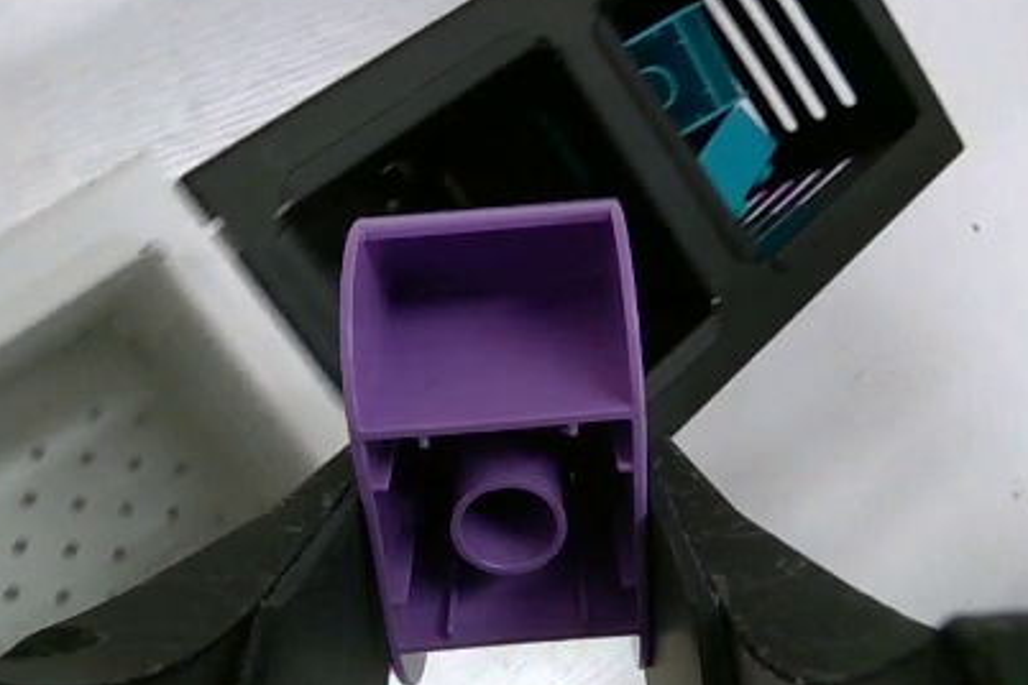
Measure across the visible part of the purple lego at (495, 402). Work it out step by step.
True size: about 5.6 cm
Endpoints: (475, 210), (521, 640)
Apparent size = sqrt((521 - 475)^2 + (640 - 210)^2) = 432 px
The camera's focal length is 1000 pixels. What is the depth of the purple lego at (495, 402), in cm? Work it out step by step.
Distance = focal length * true size / apparent size = 1000 * 5.6 / 432 = 13.0 cm
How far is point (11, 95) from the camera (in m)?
0.292
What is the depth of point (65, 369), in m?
0.265
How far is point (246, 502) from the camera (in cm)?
28.8
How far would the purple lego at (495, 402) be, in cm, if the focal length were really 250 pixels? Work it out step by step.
Distance = focal length * true size / apparent size = 250 * 5.6 / 432 = 3.2 cm
